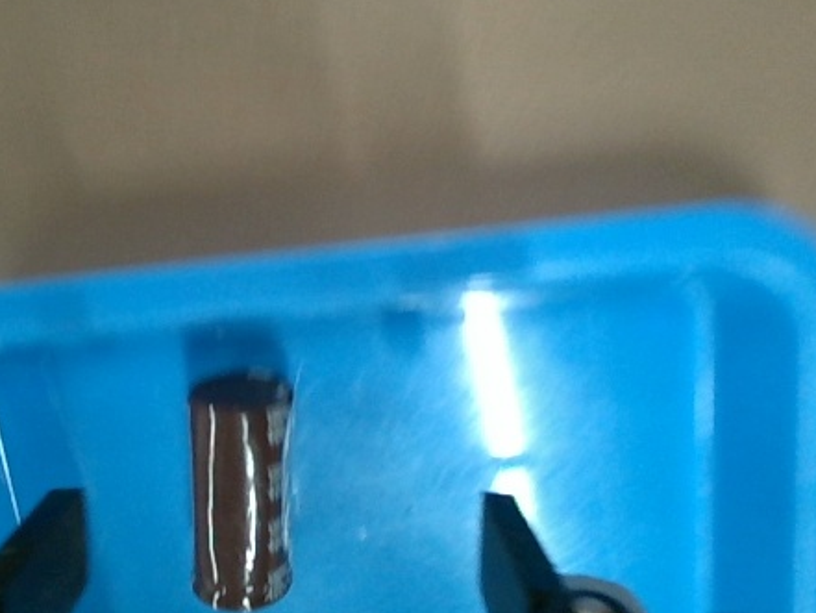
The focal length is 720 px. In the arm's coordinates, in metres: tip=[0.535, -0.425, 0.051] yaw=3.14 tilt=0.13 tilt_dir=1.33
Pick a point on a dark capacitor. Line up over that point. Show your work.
Dark capacitor: at (237, 489)
Where the gripper would land: (295, 458)
Offset right in the image ~ -0.014 m
Offset up in the image ~ -0.002 m
Image right, in the arm's axes = (cos(yaw), sin(yaw)) = (cos(3.14), sin(3.14)) = (-1.000, 0.002)
Image up, in the arm's axes = (-sin(yaw), cos(yaw)) = (-0.002, -1.000)
Move = offset right * image right + offset up * image up = -0.014 * (-1.000, 0.002) + (-0.002) * (-0.002, -1.000) = (0.014, 0.002) m
New position = tip + move = (0.535, -0.425) + (0.014, 0.002) = (0.549, -0.423) m
Distance to move = sqrt(0.014**2 + 0.002**2) = 0.014 m
Lined up to begin with (within 0.02 m)? 0.014 < 0.02, so yes
